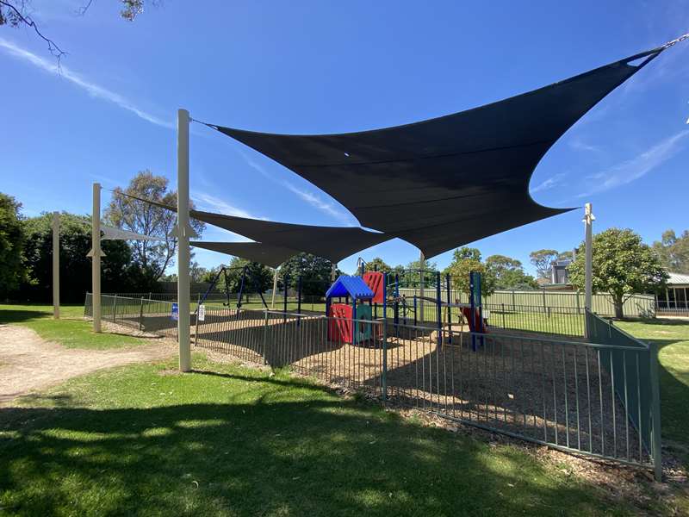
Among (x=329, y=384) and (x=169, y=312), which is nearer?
(x=329, y=384)

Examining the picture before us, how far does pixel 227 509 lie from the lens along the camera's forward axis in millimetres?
2426

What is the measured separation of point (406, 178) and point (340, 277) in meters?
5.22

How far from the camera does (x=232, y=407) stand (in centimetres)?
454

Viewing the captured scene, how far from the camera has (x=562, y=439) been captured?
3738 millimetres

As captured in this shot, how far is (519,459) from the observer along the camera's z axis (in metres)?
3.23

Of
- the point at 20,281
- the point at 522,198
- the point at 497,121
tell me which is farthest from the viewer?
the point at 20,281

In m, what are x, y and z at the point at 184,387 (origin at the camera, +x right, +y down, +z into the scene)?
(-2.59, 2.09, 5.39)

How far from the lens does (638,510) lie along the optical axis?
8.15 ft

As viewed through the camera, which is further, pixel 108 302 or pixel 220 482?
pixel 108 302

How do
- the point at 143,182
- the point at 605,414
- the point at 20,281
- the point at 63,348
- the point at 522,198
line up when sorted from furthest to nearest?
the point at 143,182, the point at 20,281, the point at 63,348, the point at 522,198, the point at 605,414

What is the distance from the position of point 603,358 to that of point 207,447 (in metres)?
7.36

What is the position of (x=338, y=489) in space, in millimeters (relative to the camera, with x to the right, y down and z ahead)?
(-52, 1868, 2689)

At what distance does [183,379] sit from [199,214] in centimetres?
444

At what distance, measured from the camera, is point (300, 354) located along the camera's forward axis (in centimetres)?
724

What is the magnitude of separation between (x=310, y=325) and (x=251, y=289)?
30903mm

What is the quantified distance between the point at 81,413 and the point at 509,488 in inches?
196

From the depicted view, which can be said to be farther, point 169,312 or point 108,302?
point 108,302

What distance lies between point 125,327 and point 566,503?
13.6m

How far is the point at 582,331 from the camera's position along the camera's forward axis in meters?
13.5

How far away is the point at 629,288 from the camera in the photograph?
18.2 m

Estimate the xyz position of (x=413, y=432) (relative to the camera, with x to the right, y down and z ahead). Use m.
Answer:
(0.79, 1.98, 3.78)

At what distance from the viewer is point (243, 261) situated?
42375 mm
